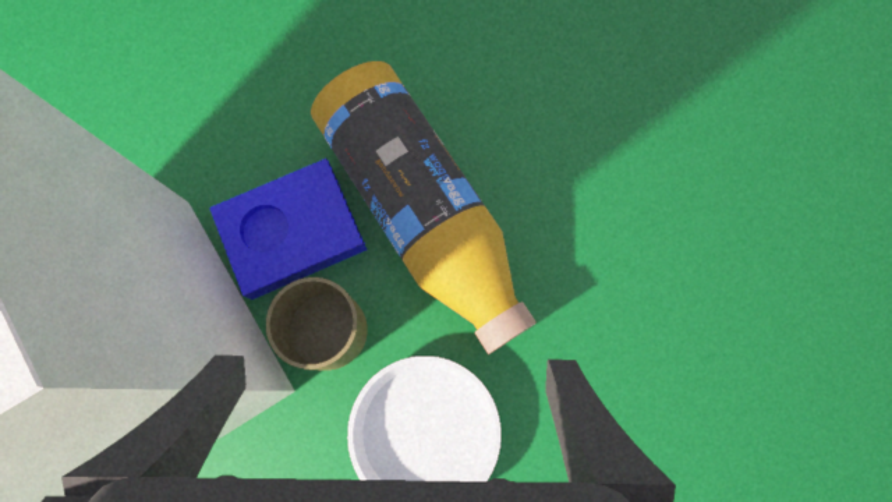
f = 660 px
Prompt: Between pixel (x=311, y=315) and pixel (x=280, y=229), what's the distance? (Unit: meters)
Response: about 0.053m

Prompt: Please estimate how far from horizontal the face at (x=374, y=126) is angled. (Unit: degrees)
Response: about 6 deg

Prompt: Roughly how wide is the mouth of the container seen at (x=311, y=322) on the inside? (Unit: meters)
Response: about 0.042m

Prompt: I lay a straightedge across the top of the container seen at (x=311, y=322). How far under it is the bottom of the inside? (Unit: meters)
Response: about 0.039m

